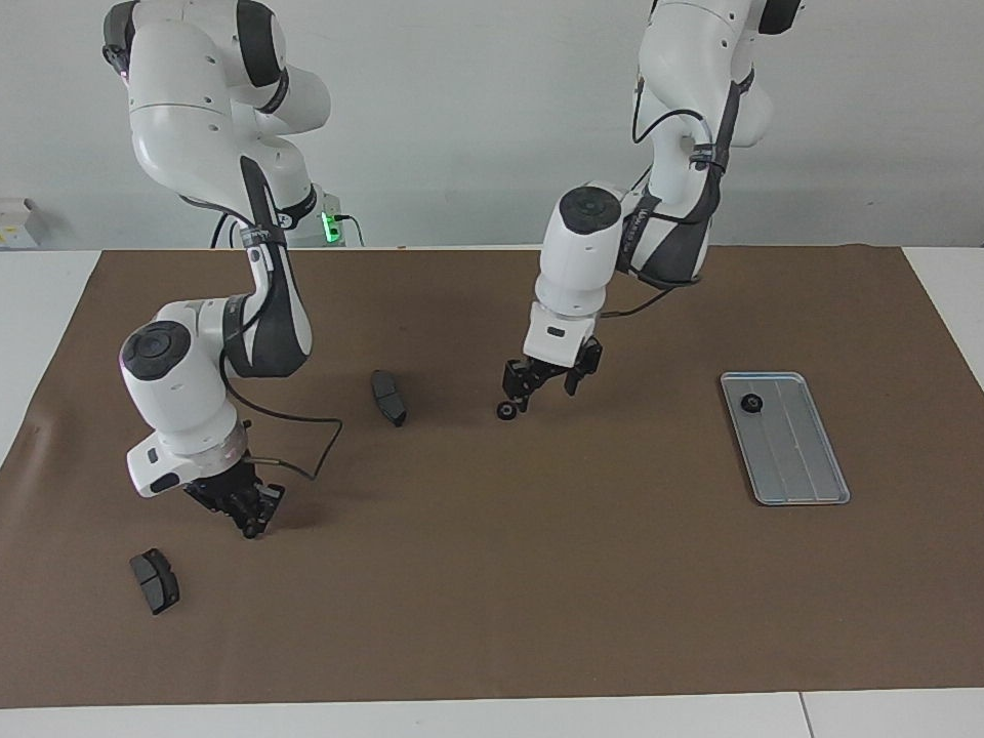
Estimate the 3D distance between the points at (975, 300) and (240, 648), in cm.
139.9
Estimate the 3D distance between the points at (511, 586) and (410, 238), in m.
1.42
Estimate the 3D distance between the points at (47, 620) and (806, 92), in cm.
198.9
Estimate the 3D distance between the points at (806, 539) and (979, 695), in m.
0.26
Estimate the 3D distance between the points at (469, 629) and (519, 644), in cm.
6.7
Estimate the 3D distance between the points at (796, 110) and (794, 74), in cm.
11.6
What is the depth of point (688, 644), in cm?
82.2
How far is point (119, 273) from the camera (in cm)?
119.2
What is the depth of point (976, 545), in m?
0.91
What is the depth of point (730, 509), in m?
0.93
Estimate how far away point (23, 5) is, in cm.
142.3
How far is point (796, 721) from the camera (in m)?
0.77
